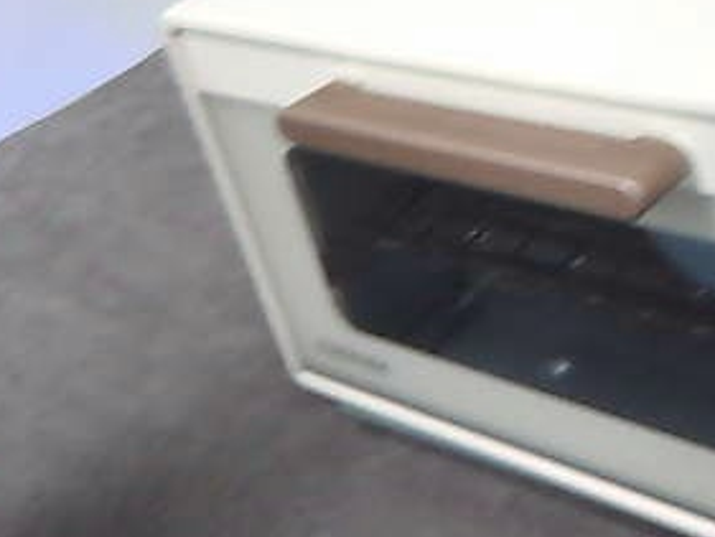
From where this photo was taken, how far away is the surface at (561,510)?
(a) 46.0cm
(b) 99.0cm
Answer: (a) 46.0cm
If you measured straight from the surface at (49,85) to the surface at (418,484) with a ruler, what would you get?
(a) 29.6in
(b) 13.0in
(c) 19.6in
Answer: (a) 29.6in
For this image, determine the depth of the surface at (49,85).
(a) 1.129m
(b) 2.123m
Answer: (a) 1.129m
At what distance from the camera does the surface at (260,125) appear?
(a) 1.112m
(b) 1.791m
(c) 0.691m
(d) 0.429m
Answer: (d) 0.429m
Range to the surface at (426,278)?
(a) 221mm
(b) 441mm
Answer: (b) 441mm
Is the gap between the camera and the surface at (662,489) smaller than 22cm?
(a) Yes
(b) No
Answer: (b) No
